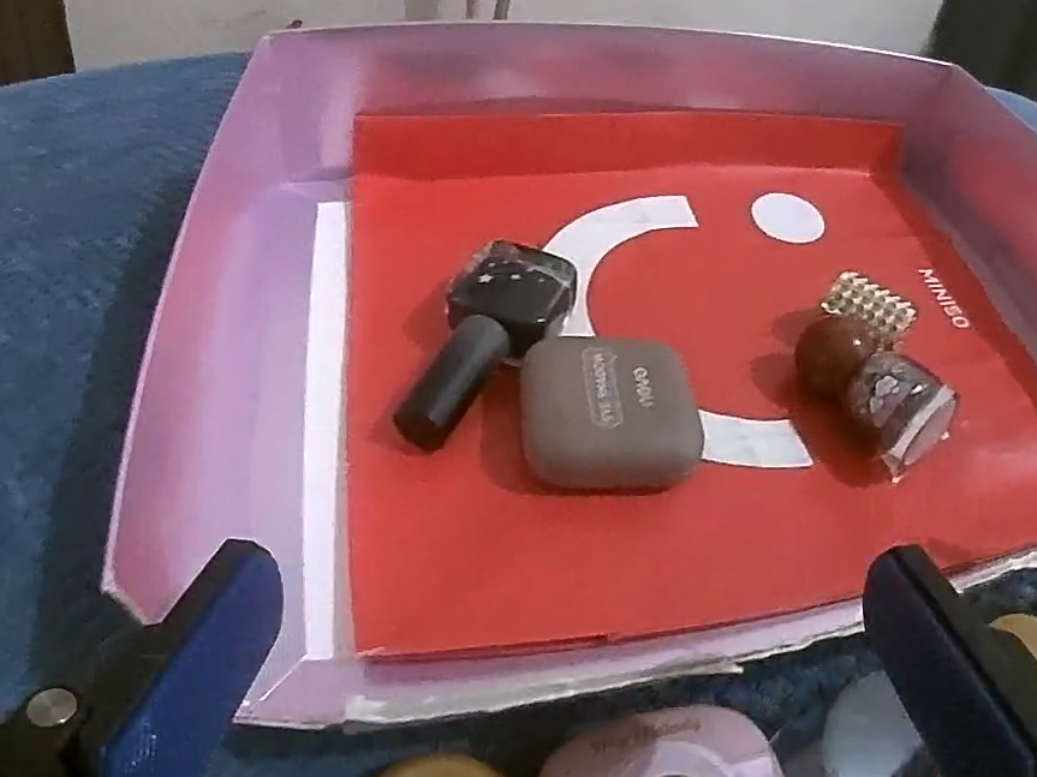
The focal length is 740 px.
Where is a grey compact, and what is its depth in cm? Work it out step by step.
Pixel: (611, 418)
Endpoints: (522, 413), (698, 413)
Apparent size = 698 - 522 = 176 px
Physical size ≈ 4.8 cm
Distance = focal length · physical size / apparent size = 740 · 4.8 / 176 = 20.2 cm
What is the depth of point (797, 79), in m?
0.306
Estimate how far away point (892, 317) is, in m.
0.235
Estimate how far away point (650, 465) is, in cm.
19.3
